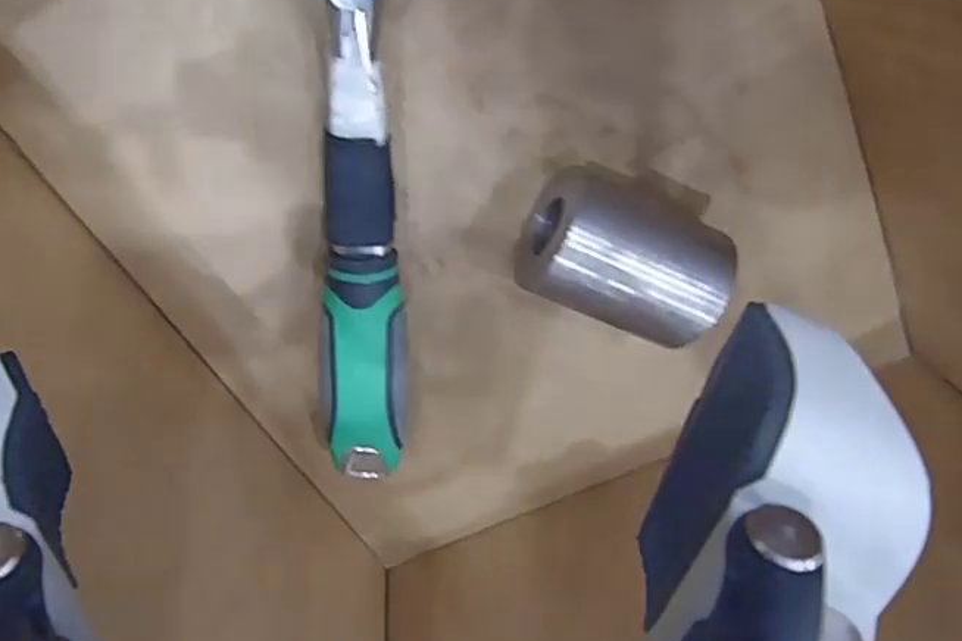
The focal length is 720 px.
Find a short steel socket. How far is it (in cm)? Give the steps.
Pixel: (625, 256)
Edges: (602, 321), (658, 193)
Apparent size = sqrt((658 - 602)^2 + (321 - 193)^2) = 140 px
Physical size: about 4.0 cm
Distance from the camera = focal length * physical size / apparent size = 720 * 4.0 / 140 = 20.6 cm
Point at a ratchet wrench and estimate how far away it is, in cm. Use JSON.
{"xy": [359, 156], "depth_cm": 20.4}
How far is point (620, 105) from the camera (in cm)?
21.2
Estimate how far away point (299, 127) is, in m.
0.217
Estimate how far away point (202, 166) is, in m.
0.223
